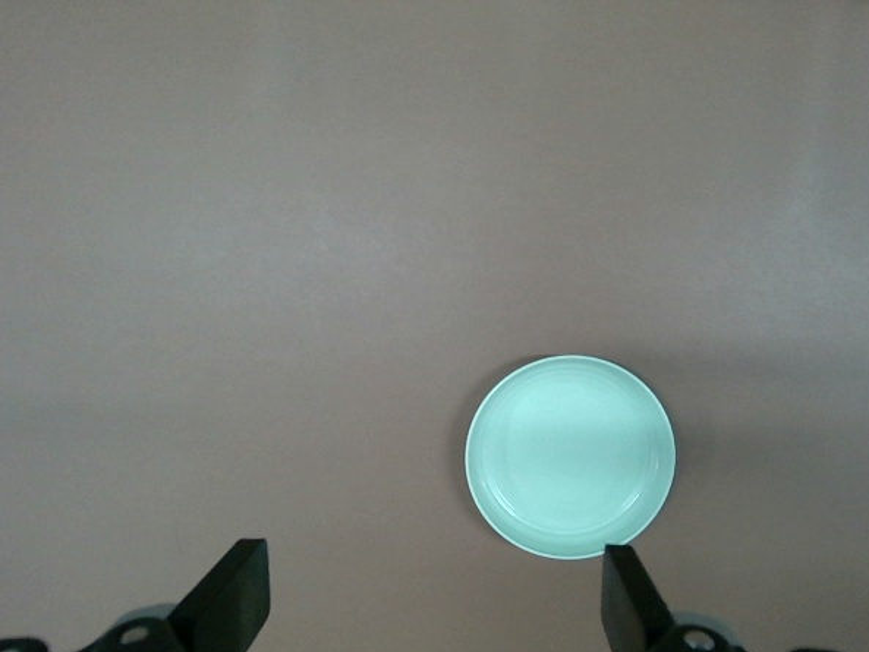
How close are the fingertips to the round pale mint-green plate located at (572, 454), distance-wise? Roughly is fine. ~0.41 m
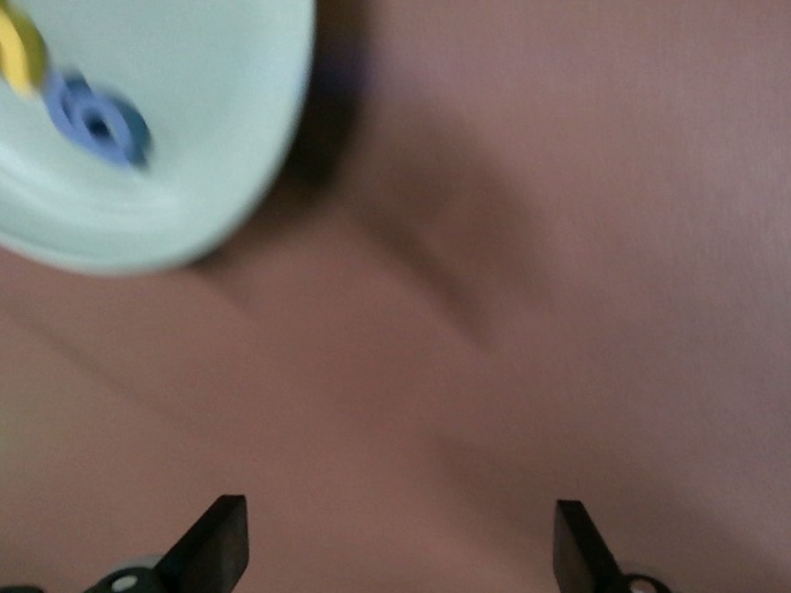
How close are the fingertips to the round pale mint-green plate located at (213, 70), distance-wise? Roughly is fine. ~0.16 m
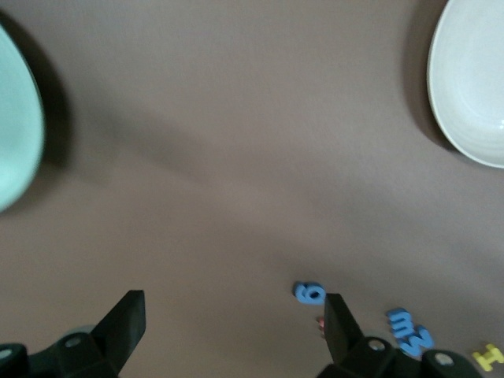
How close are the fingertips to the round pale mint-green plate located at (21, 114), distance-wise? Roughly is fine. ~0.25 m
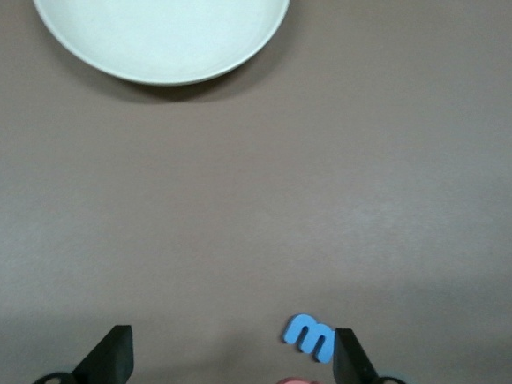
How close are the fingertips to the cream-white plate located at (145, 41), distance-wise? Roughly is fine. ~0.24 m
